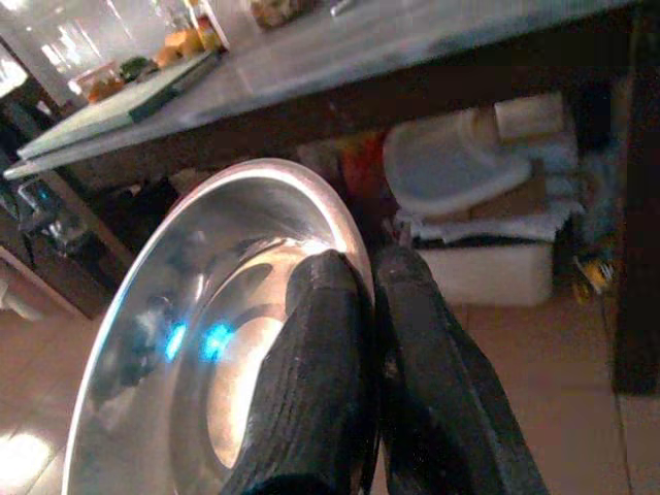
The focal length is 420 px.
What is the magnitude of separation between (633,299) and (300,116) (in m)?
0.483

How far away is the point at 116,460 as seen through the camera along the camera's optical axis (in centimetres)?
16.0

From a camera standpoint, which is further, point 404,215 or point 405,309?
point 404,215

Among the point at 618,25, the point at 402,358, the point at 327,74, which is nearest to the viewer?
the point at 402,358

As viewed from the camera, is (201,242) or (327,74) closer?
(201,242)

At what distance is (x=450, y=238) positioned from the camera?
0.808 meters

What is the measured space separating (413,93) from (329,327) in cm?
41.4

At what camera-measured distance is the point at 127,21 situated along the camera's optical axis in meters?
1.101

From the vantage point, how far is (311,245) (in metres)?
0.144

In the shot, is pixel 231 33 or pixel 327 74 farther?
pixel 231 33

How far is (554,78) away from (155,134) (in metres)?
0.505

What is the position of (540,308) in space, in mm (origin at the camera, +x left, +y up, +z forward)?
(-445, -140, 870)

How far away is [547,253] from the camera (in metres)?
0.752

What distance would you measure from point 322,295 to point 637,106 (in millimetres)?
428

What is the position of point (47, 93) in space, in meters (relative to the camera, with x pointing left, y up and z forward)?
(0.831, 0.440, 1.226)

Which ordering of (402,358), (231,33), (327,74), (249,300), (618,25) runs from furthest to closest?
(231,33), (327,74), (618,25), (249,300), (402,358)

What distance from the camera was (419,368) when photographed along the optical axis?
61 millimetres

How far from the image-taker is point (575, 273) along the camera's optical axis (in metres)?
0.877

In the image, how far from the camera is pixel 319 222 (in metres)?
0.120

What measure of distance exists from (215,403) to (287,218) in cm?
8.0

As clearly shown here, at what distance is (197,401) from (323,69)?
384 mm

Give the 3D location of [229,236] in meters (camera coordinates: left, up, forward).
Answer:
(0.041, 0.002, 0.171)

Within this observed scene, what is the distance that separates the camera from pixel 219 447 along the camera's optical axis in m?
0.154
